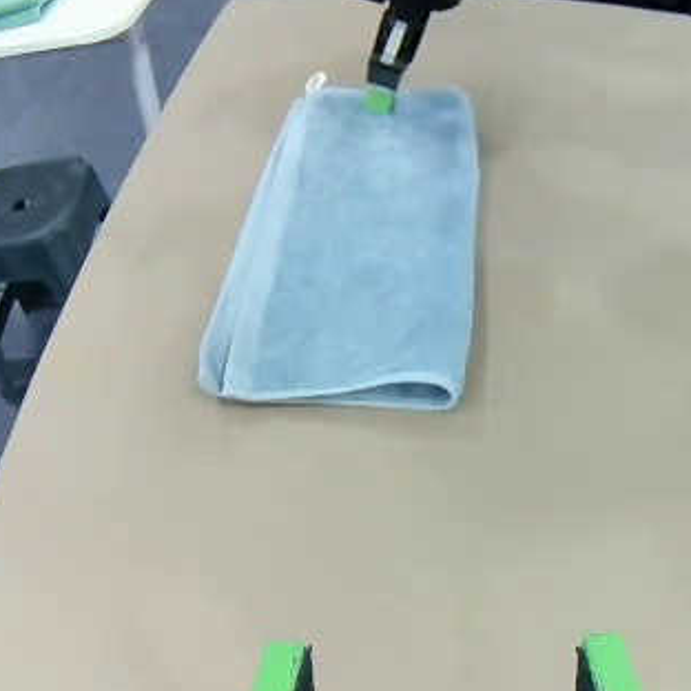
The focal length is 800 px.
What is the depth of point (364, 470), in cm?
48.2
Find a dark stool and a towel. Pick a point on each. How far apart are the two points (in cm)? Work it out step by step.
Dark stool: pixel (32, 220), depth ≈ 131.4 cm
Towel: pixel (346, 291), depth ≈ 56.3 cm
Gap across the image ≈ 77.4 cm
Depth gap = 131.4 − 56.3 = 75.1 cm
Total distance = √(gap across the image² + depth gap²) = √(77.4² + 75.1²) = 107.8 cm
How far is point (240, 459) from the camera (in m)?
0.485
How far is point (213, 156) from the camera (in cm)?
65.8
